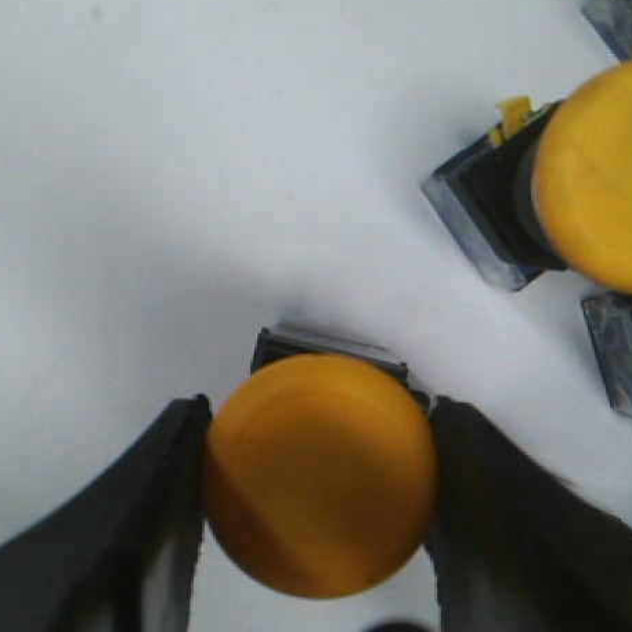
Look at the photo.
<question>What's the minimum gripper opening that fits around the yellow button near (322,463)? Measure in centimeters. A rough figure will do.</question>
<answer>About 4 cm</answer>
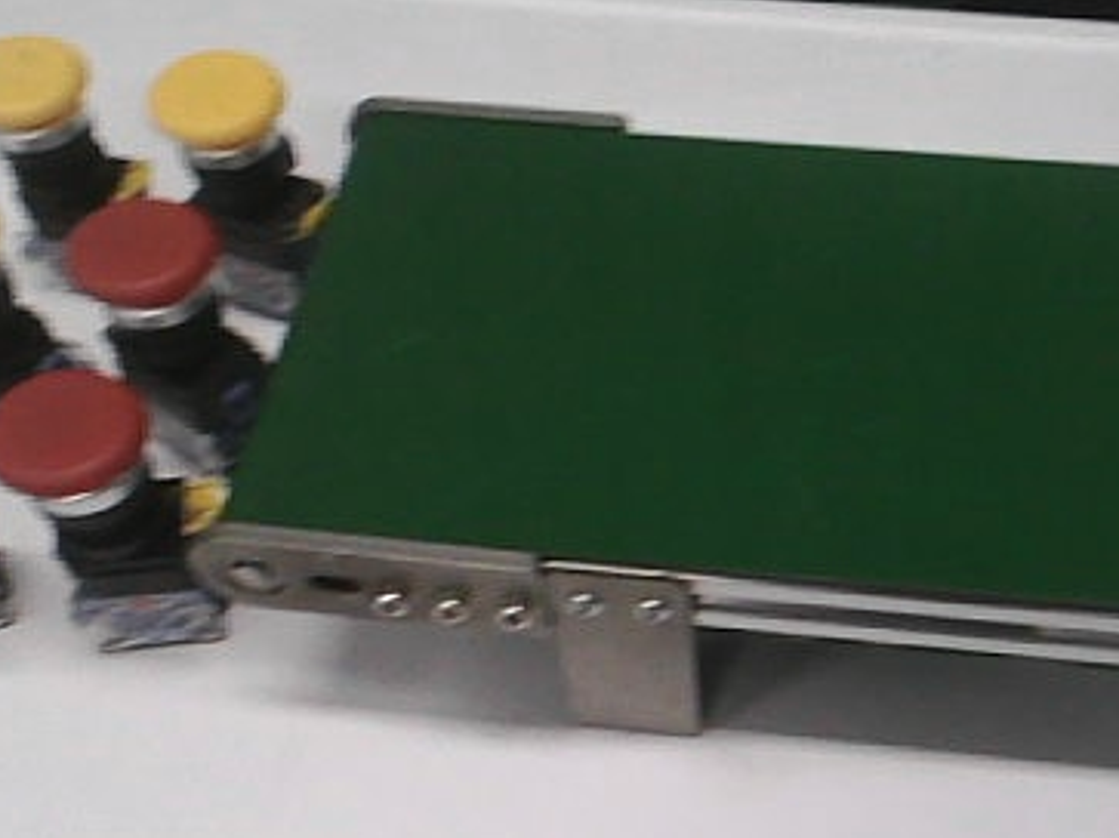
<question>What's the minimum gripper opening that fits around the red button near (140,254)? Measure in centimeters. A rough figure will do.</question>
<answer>About 4 cm</answer>
